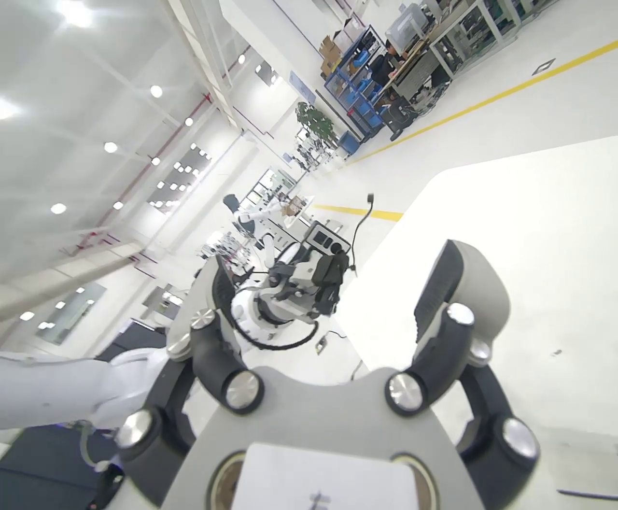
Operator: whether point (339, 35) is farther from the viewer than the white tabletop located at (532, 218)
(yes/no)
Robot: yes
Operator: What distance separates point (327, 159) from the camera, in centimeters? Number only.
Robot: 575.7
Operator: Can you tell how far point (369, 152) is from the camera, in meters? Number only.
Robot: 4.192
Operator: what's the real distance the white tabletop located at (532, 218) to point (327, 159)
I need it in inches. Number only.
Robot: 227.4
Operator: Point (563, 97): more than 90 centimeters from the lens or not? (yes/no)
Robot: yes
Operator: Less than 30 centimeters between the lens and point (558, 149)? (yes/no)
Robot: no
